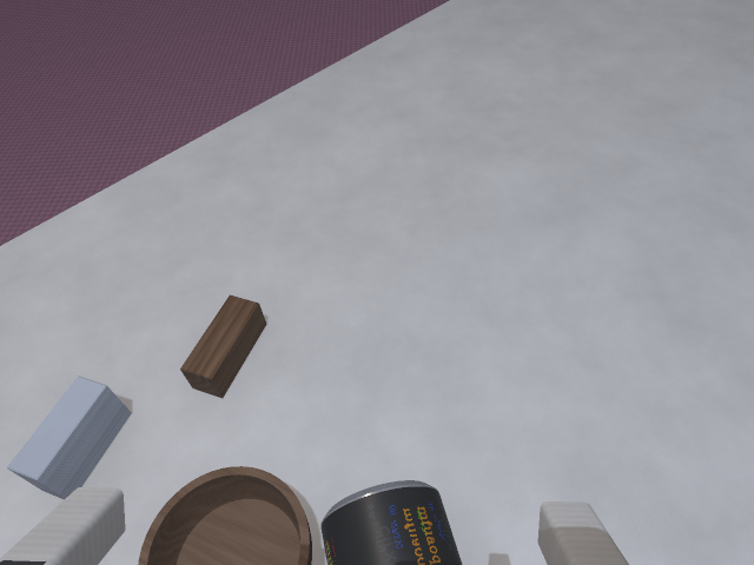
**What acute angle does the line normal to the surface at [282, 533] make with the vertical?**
0°.

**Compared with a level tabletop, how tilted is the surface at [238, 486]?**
83°.

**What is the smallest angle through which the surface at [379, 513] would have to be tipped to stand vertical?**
87°.

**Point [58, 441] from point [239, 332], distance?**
12.5 centimetres.

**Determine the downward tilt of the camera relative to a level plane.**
51°.

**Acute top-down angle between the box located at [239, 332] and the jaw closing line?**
71°.

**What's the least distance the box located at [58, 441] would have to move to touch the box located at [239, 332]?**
4.3 centimetres.

